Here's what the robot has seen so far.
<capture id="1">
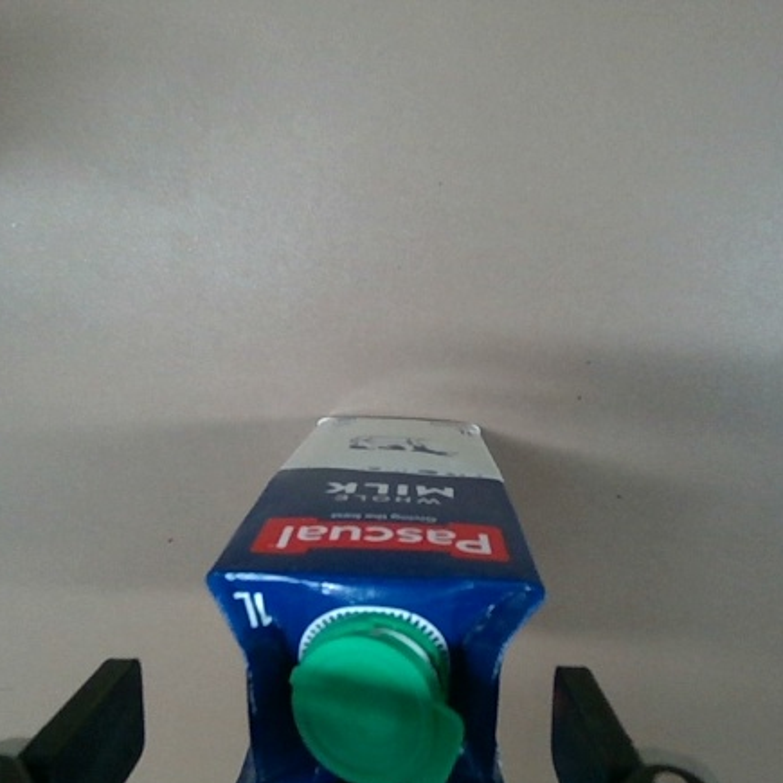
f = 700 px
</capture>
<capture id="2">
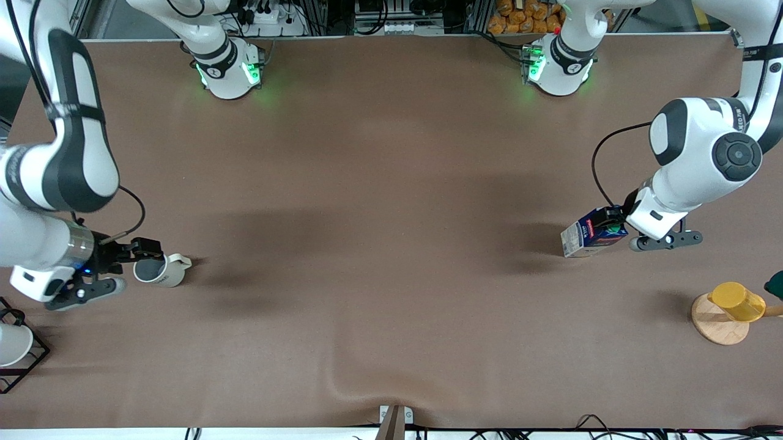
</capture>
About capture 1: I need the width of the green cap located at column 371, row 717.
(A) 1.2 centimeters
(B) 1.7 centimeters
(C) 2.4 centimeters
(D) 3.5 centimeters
D
